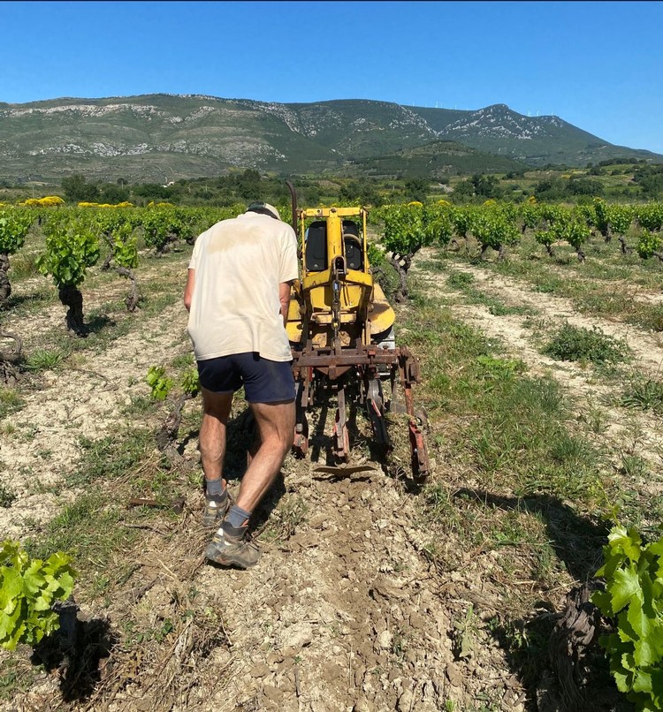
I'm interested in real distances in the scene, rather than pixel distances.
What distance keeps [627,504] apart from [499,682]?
2.08m

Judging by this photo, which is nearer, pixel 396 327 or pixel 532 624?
pixel 532 624

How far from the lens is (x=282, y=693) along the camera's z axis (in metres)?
2.53

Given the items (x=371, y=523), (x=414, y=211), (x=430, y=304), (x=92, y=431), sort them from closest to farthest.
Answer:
(x=371, y=523)
(x=92, y=431)
(x=430, y=304)
(x=414, y=211)

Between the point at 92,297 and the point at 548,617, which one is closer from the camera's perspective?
the point at 548,617

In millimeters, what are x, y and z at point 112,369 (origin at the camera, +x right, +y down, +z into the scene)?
(-3378, 212, 7406)

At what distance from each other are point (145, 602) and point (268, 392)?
1.53 m

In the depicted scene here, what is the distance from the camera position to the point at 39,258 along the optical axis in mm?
9250

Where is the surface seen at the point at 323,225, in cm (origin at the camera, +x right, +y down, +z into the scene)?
(-12, -203, 746)

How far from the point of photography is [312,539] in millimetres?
3596

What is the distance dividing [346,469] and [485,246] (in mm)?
17128

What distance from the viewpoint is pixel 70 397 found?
20.8ft

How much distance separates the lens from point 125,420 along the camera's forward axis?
575cm

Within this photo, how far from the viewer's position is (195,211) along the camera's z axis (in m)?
31.9

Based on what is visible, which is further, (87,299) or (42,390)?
(87,299)

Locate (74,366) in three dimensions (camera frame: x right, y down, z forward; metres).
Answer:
(-3.96, 0.16, 7.41)

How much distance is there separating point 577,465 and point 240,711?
11.2 feet

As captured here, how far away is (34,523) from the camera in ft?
12.9

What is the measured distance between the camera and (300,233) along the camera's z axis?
669 cm

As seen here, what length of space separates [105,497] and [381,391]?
2820mm

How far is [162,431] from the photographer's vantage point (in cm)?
477

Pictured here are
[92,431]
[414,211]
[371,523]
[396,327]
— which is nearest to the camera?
[371,523]

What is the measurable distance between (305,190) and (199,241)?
202 ft
